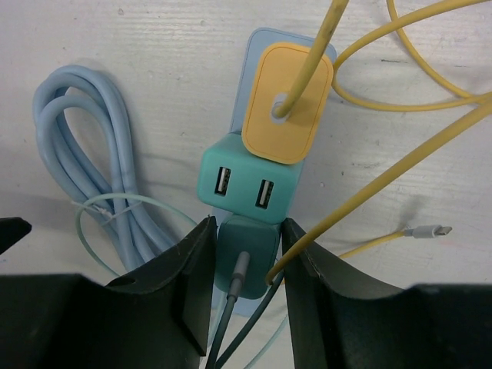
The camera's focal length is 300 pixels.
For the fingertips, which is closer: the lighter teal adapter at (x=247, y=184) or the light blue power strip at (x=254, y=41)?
lighter teal adapter
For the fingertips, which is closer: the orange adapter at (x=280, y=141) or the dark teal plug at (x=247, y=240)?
dark teal plug
